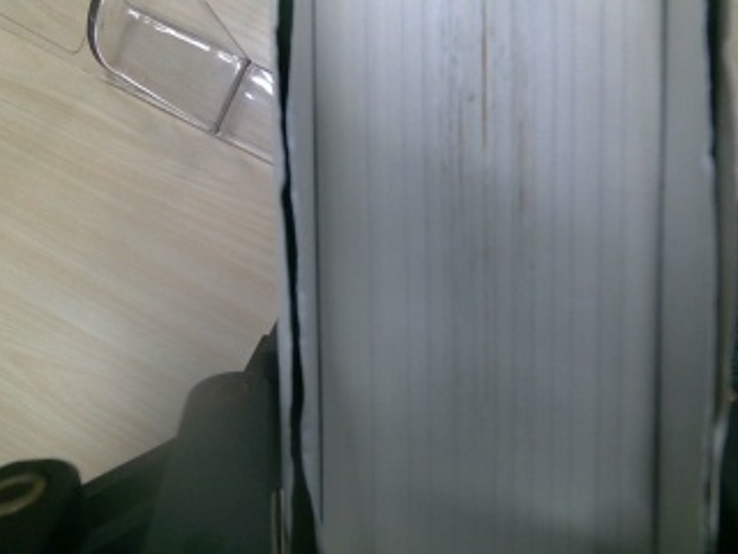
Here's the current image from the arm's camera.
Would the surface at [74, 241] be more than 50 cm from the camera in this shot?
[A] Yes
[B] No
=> B
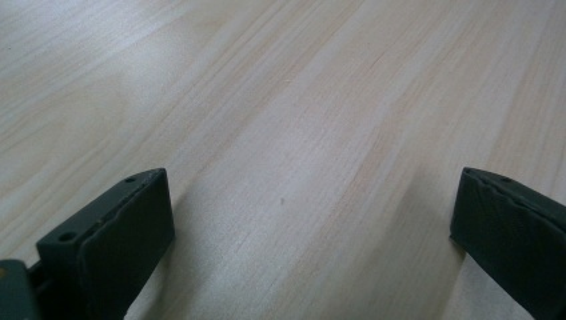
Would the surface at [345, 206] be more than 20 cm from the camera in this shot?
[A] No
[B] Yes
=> A
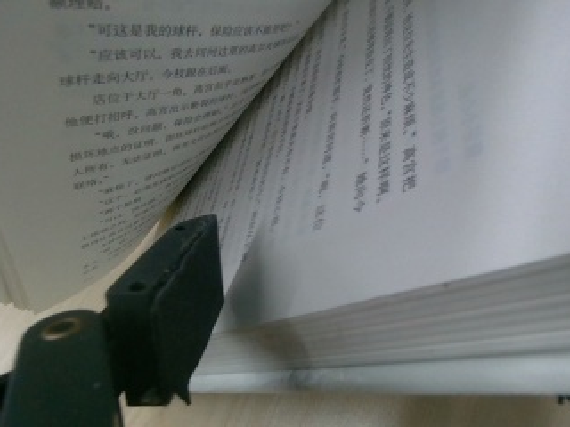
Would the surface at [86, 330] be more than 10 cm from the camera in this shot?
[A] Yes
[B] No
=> B
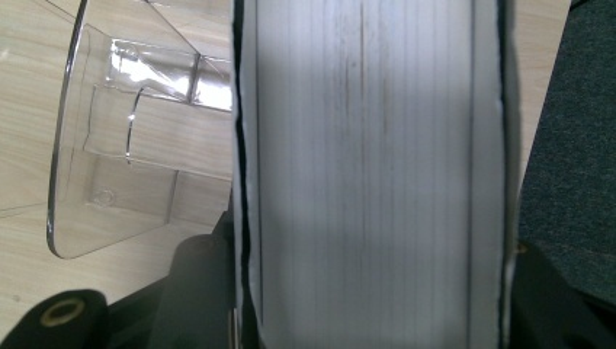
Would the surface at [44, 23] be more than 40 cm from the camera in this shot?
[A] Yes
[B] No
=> B
